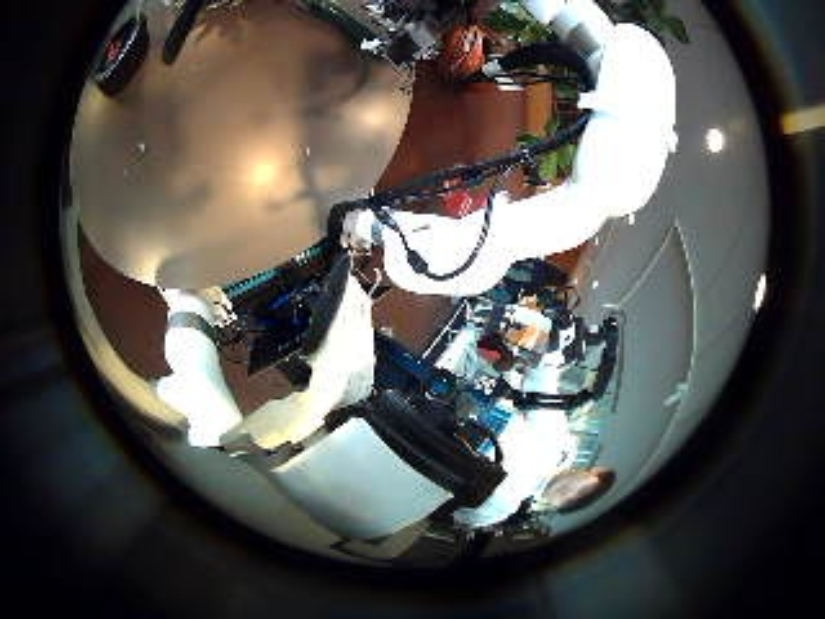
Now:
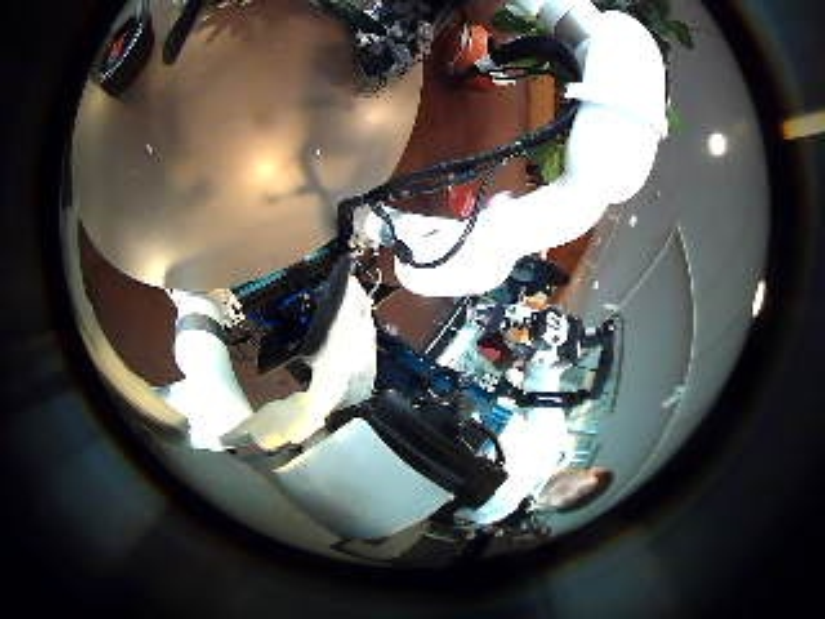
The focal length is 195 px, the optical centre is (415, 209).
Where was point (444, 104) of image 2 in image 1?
[442, 105]
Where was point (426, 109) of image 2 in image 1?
[425, 111]
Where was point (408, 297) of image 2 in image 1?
[404, 299]
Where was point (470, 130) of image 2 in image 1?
[468, 131]
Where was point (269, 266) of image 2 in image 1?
[261, 266]
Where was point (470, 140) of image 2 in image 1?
[468, 141]
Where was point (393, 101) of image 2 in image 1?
[389, 103]
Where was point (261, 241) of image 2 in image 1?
[252, 239]
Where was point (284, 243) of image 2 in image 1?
[275, 242]
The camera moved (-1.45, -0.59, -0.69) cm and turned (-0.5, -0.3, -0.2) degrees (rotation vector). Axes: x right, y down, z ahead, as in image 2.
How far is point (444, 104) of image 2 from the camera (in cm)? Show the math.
Same point in image 1: (442, 105)
Lens distortion: too large to triangulate
Depth ≈ 183.5 cm
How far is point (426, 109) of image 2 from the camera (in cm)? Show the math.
Same point in image 1: (425, 111)
Lens distortion: small
Corrected for the turn = (425, 111) rotated by (0.5, 0.3, 0.2) degrees = (426, 109)
Parallax in x = 426 − 426 = 0 px, too small to triangulate
Depth ≈ 164.8 cm
